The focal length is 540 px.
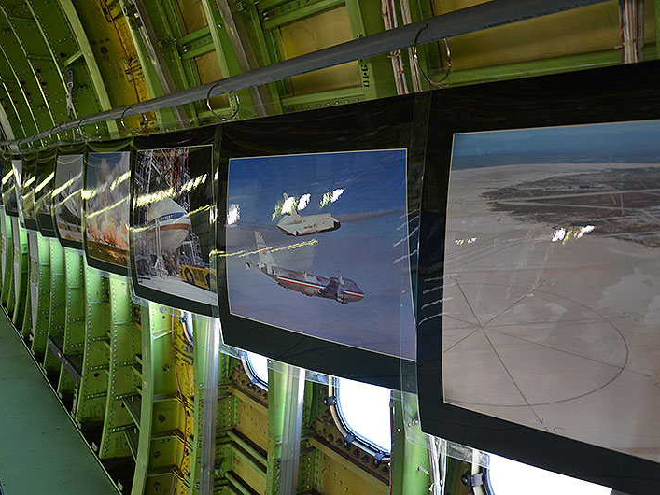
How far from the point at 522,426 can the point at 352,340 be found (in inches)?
33.1

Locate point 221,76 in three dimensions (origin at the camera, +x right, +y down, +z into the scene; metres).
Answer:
(-0.92, -1.45, 4.53)

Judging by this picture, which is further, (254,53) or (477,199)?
(254,53)

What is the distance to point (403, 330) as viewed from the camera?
2134 millimetres

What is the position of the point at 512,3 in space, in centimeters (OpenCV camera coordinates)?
(57, -77, 170)

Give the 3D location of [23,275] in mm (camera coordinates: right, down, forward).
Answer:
(-7303, 657, 12616)

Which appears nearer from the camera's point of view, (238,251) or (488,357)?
(488,357)

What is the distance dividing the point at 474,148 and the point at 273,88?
7.34ft

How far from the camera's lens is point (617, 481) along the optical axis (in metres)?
1.56

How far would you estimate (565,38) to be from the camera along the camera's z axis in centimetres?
215

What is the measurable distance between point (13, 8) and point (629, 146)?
8531mm

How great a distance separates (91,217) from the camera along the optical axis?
538cm

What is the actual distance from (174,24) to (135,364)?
4.68m

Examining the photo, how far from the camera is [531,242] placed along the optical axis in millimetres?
1672

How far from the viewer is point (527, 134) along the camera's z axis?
1680 mm

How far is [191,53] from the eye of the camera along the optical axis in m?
4.66

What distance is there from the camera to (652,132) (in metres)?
1.45

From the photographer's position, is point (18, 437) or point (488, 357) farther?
point (18, 437)

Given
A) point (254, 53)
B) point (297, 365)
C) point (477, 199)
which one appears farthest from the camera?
point (254, 53)

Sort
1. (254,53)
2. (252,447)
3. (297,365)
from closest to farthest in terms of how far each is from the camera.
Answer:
(297,365), (254,53), (252,447)

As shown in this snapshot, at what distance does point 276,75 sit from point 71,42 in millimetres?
5411

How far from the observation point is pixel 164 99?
3.82m

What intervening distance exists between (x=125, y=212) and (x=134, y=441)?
13.4 feet
